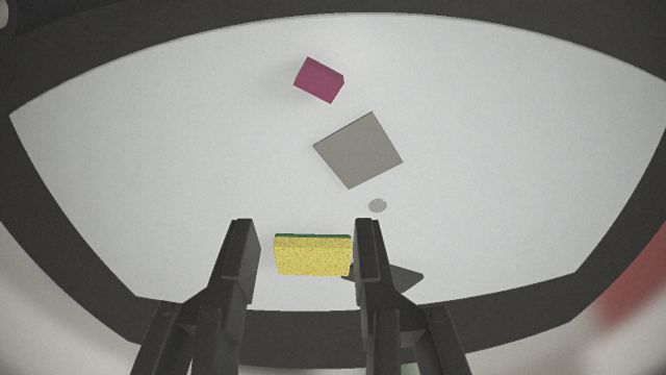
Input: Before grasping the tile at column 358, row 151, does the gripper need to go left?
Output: No
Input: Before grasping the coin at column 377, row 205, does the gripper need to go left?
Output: No
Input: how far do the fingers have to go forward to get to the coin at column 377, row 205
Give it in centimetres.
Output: 19.5 cm
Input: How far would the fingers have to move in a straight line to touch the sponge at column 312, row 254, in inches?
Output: 11.8 in
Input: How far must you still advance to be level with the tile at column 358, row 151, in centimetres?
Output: 19.3 cm
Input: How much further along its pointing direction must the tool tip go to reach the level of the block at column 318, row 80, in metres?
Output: 0.173 m
